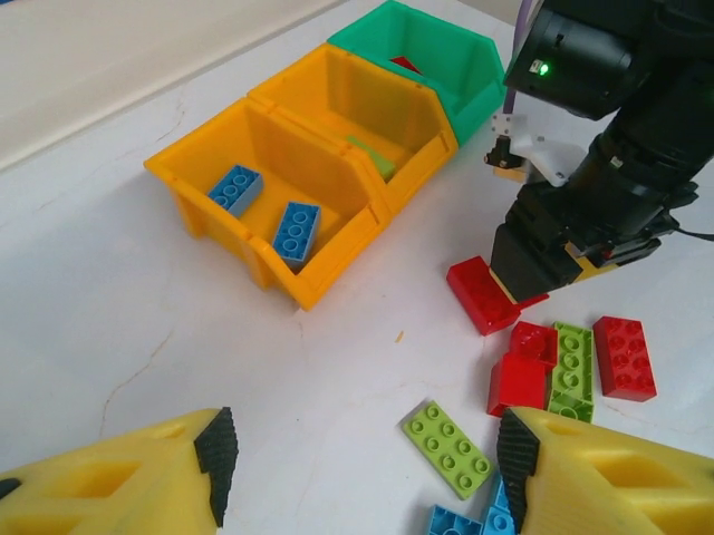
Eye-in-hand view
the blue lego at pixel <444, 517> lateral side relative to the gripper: right
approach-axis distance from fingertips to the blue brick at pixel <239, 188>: 0.349 m
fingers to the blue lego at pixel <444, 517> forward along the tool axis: 0.115 m
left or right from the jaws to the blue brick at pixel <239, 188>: left
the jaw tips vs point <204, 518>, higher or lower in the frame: higher
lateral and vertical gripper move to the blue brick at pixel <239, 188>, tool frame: left by 0.120 m, down by 0.045 m
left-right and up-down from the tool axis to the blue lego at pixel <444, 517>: right by 0.054 m, down by 0.197 m
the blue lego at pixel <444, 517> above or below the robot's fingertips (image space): below
